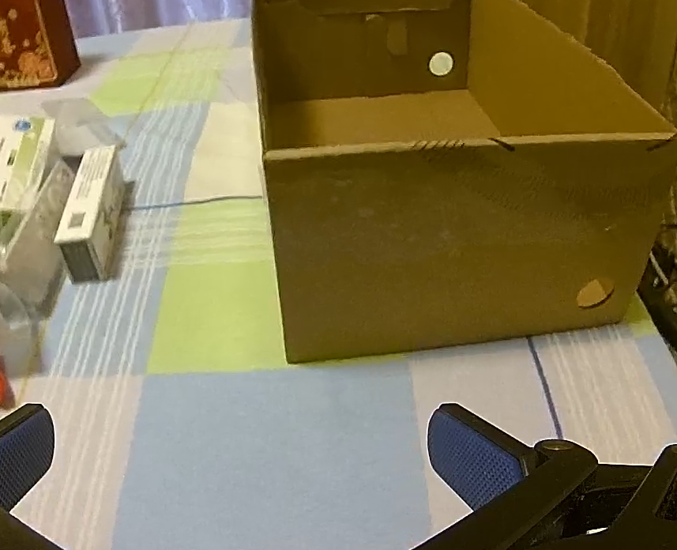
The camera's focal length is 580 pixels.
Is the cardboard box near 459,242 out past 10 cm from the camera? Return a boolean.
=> true
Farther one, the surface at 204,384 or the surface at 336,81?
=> the surface at 336,81
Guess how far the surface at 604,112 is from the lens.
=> 33.1 cm
